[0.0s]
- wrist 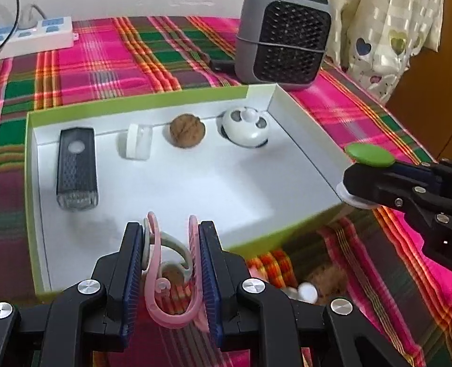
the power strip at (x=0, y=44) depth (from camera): 26.3 cm
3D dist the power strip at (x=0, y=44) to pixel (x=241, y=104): 32.5 cm
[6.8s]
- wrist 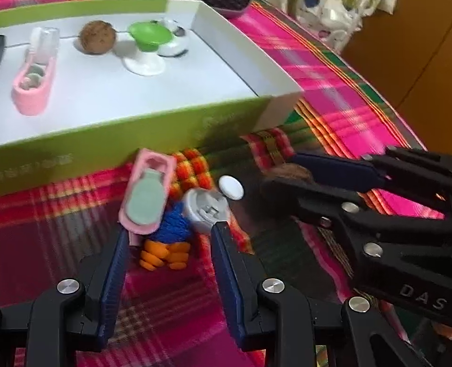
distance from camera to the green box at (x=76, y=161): 12.2 cm
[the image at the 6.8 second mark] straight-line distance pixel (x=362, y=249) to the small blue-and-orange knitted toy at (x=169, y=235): 8.0 cm
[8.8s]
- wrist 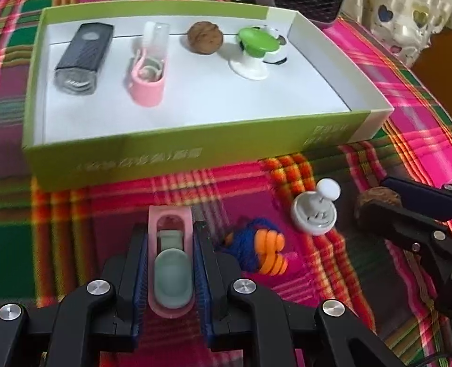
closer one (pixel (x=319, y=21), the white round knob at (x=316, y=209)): the white round knob at (x=316, y=209)
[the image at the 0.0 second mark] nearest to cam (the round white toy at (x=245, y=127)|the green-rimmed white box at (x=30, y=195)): the green-rimmed white box
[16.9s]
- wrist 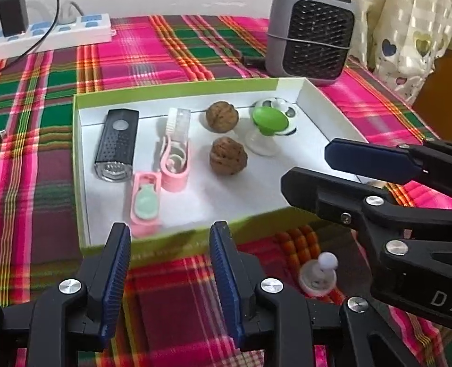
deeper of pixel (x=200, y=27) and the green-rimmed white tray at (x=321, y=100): pixel (x=200, y=27)
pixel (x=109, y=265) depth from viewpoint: 8.6 cm
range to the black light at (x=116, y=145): 19.8 cm
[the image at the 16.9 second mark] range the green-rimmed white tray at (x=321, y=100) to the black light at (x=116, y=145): 20.9 cm
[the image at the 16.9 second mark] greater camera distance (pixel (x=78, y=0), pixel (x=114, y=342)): pixel (x=78, y=0)
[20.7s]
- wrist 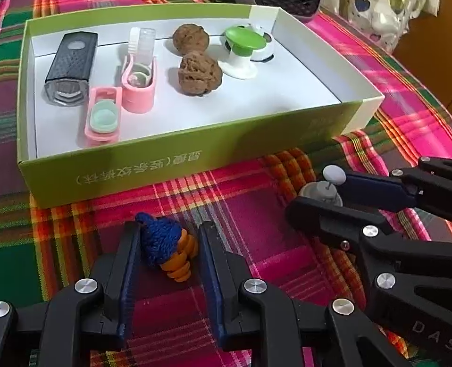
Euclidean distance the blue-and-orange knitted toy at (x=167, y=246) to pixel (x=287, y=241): 6.4 cm
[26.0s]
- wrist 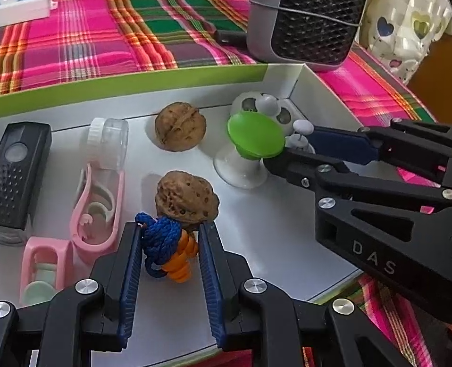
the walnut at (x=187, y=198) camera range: 12.4 cm
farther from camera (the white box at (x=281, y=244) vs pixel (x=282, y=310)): the white box at (x=281, y=244)
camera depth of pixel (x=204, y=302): 12.5 cm
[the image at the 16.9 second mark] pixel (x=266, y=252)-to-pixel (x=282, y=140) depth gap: 8.0 cm
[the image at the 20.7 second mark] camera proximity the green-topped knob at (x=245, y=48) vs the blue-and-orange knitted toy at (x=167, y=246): the blue-and-orange knitted toy
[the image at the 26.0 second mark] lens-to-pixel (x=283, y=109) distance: 18.8 cm
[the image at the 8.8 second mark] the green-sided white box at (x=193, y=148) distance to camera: 13.6 cm
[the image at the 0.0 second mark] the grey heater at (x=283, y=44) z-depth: 29.8 cm
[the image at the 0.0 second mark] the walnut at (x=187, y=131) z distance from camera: 22.8 cm
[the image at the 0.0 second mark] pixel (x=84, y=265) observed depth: 15.6 cm
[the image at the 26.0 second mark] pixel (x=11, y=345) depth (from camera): 5.0 cm
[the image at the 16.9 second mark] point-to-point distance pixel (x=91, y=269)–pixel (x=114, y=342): 8.3 cm
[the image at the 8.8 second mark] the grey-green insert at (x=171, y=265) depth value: 10.4 cm
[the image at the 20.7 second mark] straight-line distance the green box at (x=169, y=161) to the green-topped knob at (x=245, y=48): 12.0 cm
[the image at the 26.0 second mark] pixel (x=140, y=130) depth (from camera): 17.1 cm
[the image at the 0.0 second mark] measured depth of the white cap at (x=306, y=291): 15.4 cm
